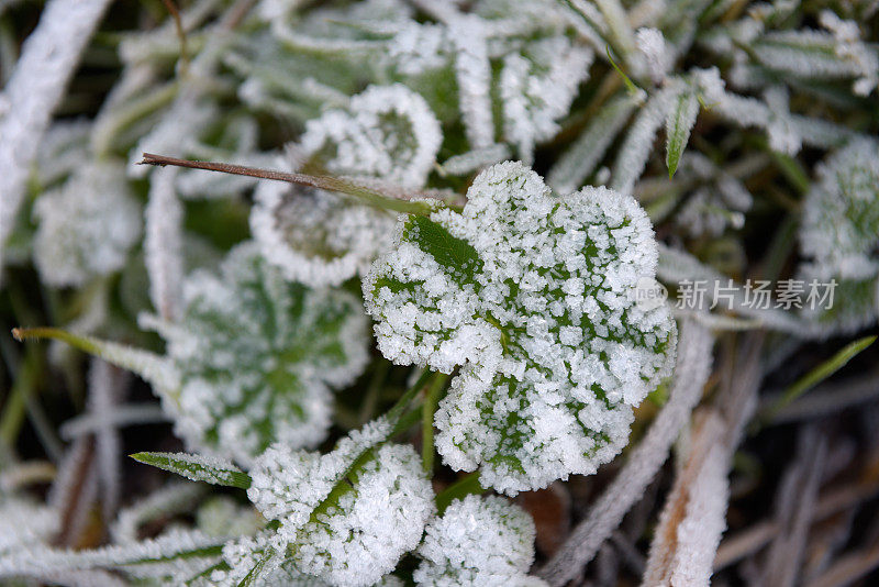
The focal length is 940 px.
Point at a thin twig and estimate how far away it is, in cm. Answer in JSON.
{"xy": [300, 181], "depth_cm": 7.7}
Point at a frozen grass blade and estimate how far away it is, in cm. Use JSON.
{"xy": [197, 468], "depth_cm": 7.6}
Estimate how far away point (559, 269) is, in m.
0.075
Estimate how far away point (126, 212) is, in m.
0.107
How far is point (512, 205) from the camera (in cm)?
7.5
